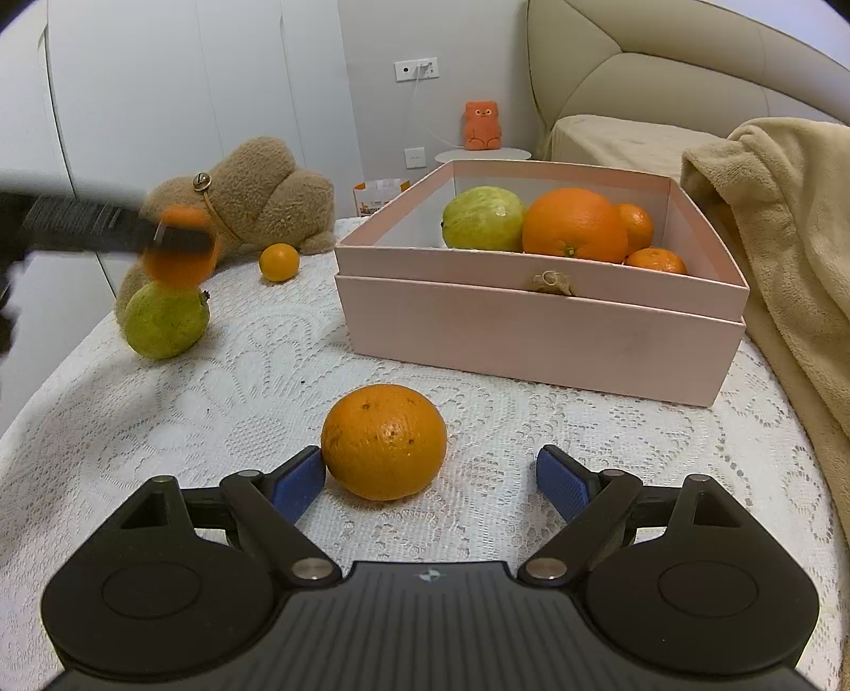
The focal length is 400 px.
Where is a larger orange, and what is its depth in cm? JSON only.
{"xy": [384, 441], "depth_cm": 12.1}
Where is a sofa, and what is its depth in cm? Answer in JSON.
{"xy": [664, 69], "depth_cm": 89.2}
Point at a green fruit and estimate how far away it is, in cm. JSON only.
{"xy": [166, 322], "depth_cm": 22.6}
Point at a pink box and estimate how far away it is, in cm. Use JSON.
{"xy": [542, 319], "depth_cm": 17.0}
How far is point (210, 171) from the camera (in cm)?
30.4
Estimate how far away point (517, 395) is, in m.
0.19
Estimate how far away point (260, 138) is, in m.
0.30
